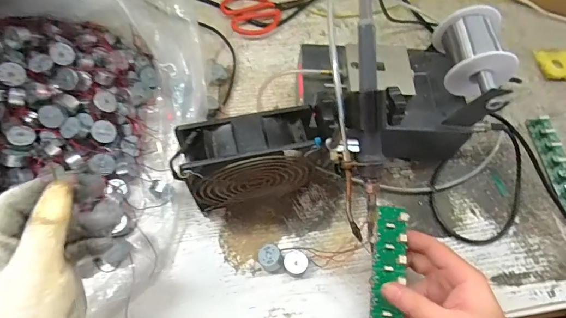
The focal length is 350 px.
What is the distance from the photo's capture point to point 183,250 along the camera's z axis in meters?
0.363

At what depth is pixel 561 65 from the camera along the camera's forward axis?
19.54 inches

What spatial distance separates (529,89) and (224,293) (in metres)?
0.477

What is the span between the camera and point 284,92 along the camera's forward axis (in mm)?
458

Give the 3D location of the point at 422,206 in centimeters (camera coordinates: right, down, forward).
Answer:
(15.9, 5.4, 40.2)

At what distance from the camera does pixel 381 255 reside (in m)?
0.332

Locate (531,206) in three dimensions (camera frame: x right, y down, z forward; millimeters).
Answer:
(288, 55, 408)

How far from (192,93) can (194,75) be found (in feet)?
0.074

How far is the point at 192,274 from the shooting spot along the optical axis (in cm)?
35.4

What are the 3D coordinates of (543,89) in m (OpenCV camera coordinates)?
(0.360, -0.097, 0.487)

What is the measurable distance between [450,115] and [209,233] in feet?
0.913

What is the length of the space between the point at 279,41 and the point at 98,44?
229 millimetres

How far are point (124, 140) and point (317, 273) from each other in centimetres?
25.6

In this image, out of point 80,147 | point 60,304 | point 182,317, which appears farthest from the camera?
point 80,147

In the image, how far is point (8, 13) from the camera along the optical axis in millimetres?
385

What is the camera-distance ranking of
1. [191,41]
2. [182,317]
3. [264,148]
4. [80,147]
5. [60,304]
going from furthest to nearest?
[191,41]
[80,147]
[182,317]
[264,148]
[60,304]

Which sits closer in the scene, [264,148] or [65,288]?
[65,288]

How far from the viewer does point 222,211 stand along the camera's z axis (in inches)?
15.10

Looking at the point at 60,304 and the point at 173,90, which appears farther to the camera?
the point at 173,90

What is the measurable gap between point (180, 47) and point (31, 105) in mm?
168

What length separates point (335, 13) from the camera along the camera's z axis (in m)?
0.532

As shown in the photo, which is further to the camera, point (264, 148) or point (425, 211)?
point (425, 211)

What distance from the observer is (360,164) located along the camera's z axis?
0.287 m
